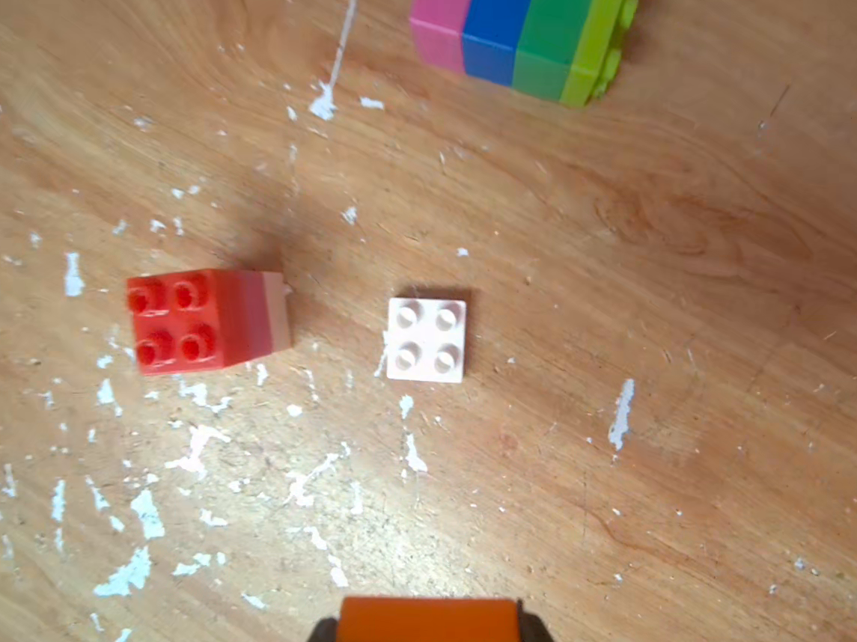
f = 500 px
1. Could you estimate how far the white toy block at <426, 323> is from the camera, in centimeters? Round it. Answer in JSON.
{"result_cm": 21}
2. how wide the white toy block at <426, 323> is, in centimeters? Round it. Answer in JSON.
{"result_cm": 3}
